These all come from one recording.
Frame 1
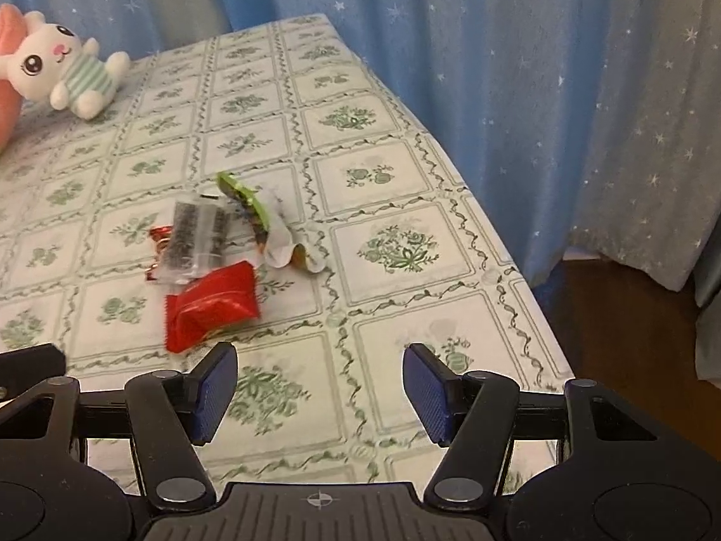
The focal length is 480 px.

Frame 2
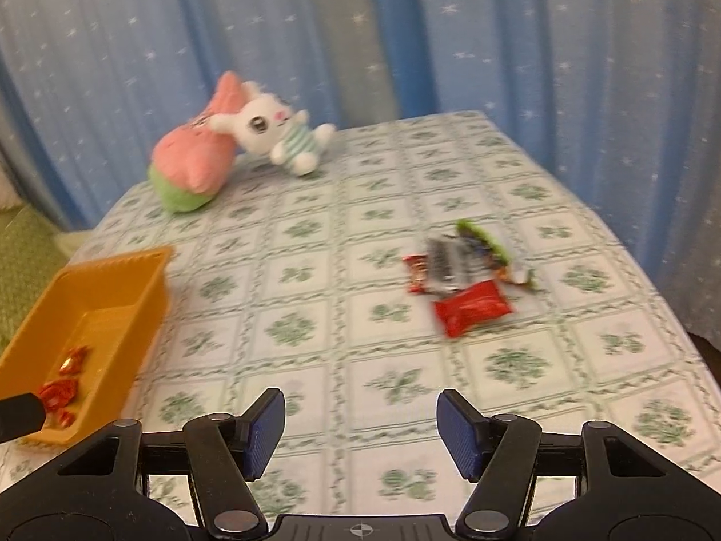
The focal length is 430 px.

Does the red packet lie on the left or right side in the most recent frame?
right
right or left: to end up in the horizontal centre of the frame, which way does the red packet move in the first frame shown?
right
